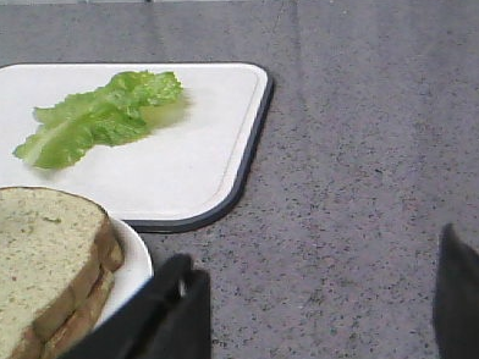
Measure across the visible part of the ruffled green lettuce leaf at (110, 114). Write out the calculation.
True size ~ 14.9 cm
Edge pixels: (14, 154), (181, 85)
Size in pixels = sqrt((181 - 14)**2 + (154 - 85)**2) = 181 px
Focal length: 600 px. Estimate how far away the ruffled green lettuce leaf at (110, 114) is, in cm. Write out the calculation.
Depth = focal length * true size / size in pixels = 600 * 14.9 / 181 = 49.4 cm
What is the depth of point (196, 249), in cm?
41.6
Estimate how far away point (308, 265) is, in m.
0.397
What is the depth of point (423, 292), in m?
0.374
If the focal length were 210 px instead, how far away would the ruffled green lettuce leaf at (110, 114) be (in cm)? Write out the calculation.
Depth = focal length * true size / size in pixels = 210 * 14.9 / 181 = 17.3 cm
